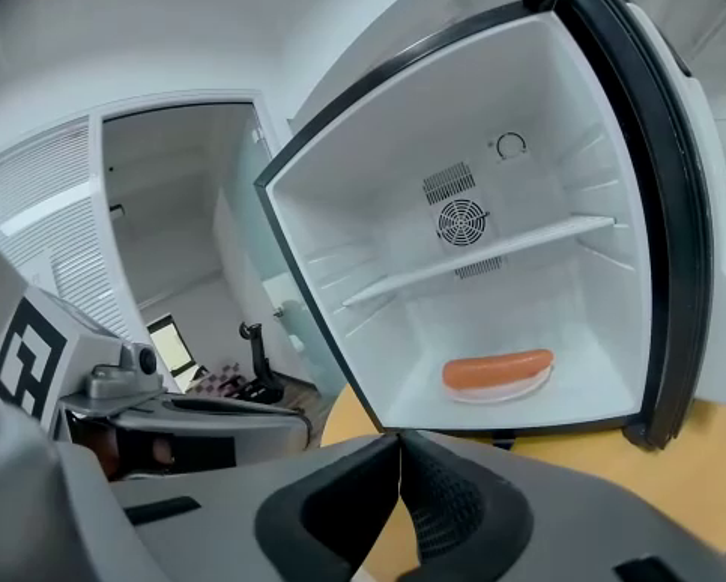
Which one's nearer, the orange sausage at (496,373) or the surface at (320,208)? the orange sausage at (496,373)
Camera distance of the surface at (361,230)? 17.6 inches
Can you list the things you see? I see a small open fridge with a shelf, an orange sausage-like item on a white dish, a yellow surface, a doorway, window blinds and my gripper.
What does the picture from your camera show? My gripper is in front of a small open fridge on a yellow surface, with a sausage-like item on a white dish inside it and a doorway in the background.
